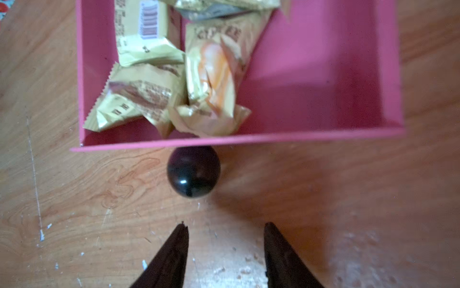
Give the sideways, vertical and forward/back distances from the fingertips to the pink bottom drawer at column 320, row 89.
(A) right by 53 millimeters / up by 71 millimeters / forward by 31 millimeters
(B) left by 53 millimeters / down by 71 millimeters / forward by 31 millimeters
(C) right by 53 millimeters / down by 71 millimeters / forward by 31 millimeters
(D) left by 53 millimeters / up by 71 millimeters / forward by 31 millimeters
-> (A)
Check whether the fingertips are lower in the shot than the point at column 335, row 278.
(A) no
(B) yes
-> (A)
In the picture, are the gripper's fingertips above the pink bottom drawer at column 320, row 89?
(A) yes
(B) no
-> (B)
